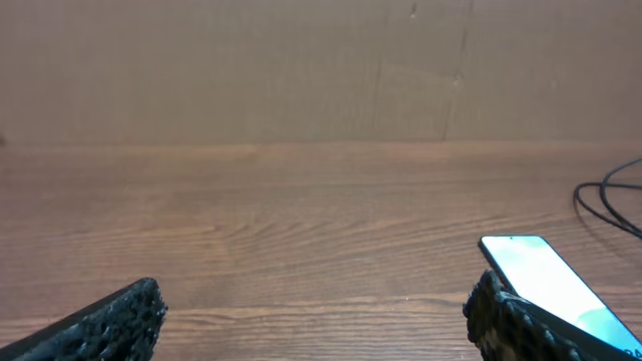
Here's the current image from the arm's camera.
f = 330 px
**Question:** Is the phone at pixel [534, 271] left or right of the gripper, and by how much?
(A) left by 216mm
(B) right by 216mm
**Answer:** B

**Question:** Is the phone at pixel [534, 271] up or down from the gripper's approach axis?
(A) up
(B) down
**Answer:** B

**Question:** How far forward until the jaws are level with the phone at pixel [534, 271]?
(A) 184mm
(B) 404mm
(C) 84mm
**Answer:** A

